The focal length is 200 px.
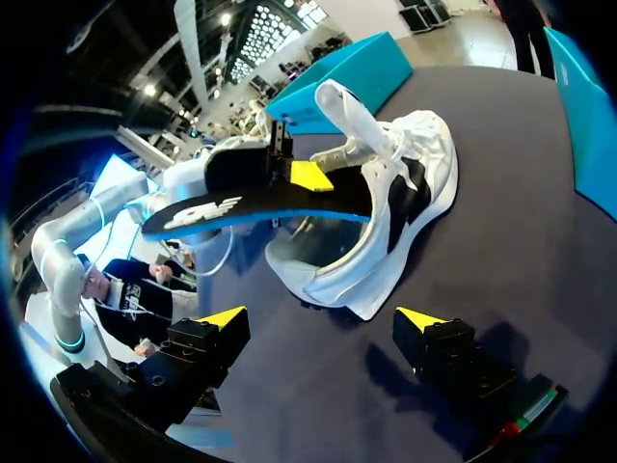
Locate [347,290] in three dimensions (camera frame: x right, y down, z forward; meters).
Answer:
(0.022, 0.047, 0.174)

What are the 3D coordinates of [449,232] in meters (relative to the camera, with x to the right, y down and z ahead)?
(0.138, -0.005, 0.188)

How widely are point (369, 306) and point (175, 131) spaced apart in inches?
305.67

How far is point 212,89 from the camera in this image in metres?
4.793

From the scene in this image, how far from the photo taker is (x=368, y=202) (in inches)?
6.56

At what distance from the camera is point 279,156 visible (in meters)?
0.215

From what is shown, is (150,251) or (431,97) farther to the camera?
(150,251)

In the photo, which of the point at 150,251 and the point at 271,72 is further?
the point at 271,72

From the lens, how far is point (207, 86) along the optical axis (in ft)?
15.268

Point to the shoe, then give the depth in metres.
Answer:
[386, 222], 0.163 metres

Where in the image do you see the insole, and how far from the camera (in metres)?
(261, 206), 0.133 metres

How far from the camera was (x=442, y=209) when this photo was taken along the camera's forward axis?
19.4 centimetres

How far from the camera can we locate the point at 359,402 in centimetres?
16.0

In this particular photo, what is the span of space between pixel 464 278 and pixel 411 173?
0.379 feet

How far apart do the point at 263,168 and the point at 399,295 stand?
210 mm

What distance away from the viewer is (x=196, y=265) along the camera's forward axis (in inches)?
28.51

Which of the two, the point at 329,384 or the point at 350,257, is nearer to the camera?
the point at 350,257

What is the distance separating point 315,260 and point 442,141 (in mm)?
193

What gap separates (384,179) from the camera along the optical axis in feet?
0.516
